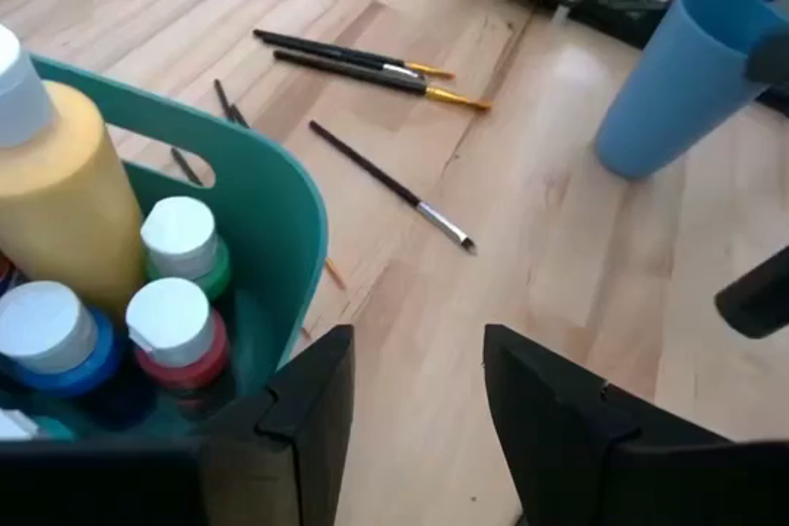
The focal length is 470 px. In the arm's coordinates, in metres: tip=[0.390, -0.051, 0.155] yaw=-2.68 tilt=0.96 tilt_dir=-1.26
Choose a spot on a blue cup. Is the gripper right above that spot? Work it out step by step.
Blue cup: pixel (680, 73)
Where the gripper would land: (333, 476)
Error right in the picture ≈ 0.198 m
Error up in the picture ≈ 0.230 m
Picture right, in the arm's axes = (cos(yaw), sin(yaw)) = (cos(-2.68), sin(-2.68)) = (-0.895, -0.445)
Picture up, in the arm's axes = (-sin(yaw), cos(yaw)) = (0.445, -0.895)
Move = error right × picture right + error up × picture up = 0.198 × (-0.895, -0.445) + 0.230 × (0.445, -0.895) = (-0.075, -0.294) m
Target = tip + move = (0.390, -0.051) + (-0.075, -0.294) = (0.315, -0.345) m
Distance to move = √((-0.075)² + (-0.294)²) = 0.303 m
Lined up (within 0.02 m)? 0.303 ≥ 0.02, so no
